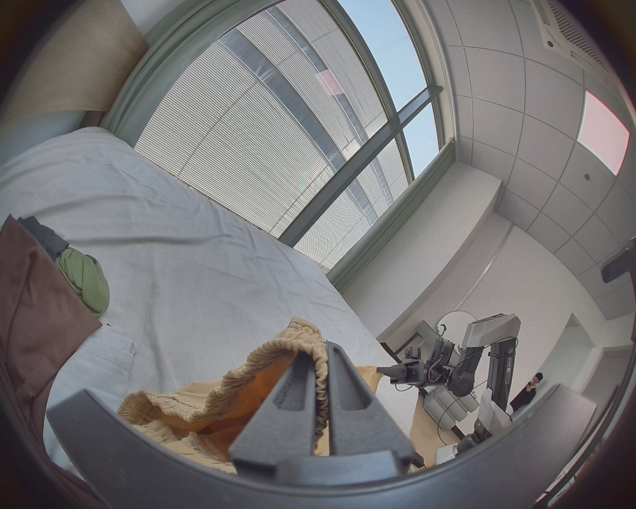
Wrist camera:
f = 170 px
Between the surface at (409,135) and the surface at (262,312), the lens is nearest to the surface at (262,312).
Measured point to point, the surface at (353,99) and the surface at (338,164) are 0.6 m apart.
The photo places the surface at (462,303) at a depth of 2.0 m.
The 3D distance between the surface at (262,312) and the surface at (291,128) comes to 1.2 m.
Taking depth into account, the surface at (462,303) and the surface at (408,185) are 1.9 m apart.
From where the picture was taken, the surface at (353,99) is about 1.1 m away.
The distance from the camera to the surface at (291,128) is 1.0 m.
